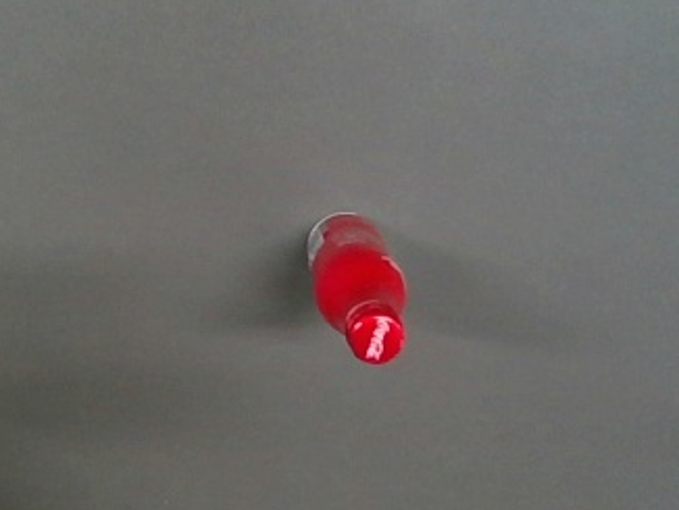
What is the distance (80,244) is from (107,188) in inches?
1.77

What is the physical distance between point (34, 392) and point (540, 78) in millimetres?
423

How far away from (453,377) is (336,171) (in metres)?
0.179

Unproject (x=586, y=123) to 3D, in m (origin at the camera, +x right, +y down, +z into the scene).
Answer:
(0.167, -0.088, 0.572)

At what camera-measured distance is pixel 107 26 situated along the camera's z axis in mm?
524

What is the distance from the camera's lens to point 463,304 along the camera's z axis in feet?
1.949

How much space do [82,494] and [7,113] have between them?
29.2 cm

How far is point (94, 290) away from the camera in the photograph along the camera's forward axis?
1.850 feet

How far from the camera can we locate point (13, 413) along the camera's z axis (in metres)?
0.579

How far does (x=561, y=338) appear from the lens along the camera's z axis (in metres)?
0.608

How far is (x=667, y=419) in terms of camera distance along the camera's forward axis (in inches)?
24.91

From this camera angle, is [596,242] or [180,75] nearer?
[180,75]

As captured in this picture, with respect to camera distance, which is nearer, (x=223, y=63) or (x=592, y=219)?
(x=223, y=63)

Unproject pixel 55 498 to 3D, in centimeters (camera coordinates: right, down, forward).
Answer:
(-22.3, 19.1, 59.9)

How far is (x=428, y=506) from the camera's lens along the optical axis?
0.632 m

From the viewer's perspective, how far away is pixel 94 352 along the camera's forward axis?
57.5 cm
